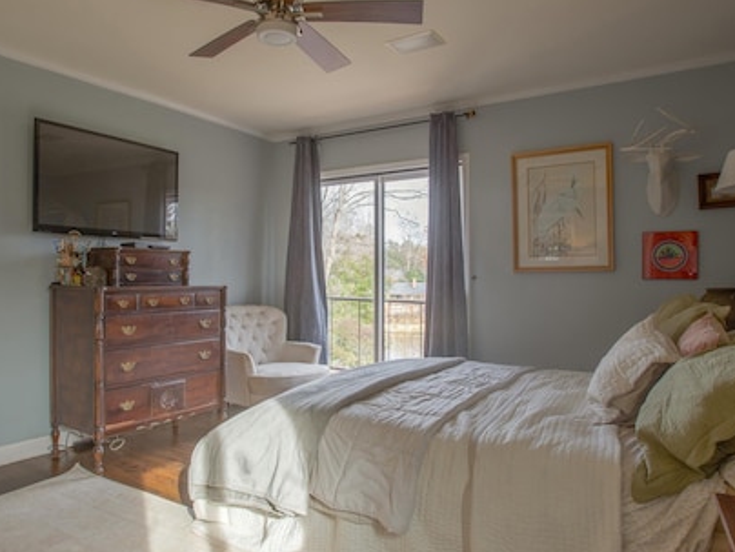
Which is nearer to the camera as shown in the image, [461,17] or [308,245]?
[461,17]

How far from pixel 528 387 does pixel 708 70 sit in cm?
251

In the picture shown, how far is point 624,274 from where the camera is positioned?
12.3ft

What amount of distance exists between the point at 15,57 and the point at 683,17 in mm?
3902

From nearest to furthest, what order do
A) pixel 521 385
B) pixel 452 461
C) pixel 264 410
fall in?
1. pixel 452 461
2. pixel 264 410
3. pixel 521 385

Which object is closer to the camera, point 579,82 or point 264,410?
point 264,410

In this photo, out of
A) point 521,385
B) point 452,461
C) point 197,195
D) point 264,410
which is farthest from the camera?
point 197,195

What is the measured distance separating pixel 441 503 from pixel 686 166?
302 centimetres

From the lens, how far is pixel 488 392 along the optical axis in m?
2.40

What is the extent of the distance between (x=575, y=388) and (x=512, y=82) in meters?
2.34

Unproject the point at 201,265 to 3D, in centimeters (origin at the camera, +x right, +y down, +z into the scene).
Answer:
(-148, -9, 436)

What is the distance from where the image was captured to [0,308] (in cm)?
293

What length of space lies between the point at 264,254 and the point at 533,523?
12.9 ft

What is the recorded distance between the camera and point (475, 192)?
4.18m

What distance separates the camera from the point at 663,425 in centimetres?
157

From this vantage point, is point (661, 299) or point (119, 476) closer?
point (119, 476)

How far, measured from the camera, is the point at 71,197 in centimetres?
323

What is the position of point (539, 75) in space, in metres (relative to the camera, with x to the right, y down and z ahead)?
(1.17, -1.39, 3.72)

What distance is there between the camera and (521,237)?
403 centimetres

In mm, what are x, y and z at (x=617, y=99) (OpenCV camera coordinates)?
(1708, -1222, 3778)

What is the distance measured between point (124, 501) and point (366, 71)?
3.05m

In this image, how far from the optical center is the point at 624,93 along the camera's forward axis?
12.3 ft

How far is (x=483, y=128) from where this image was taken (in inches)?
164
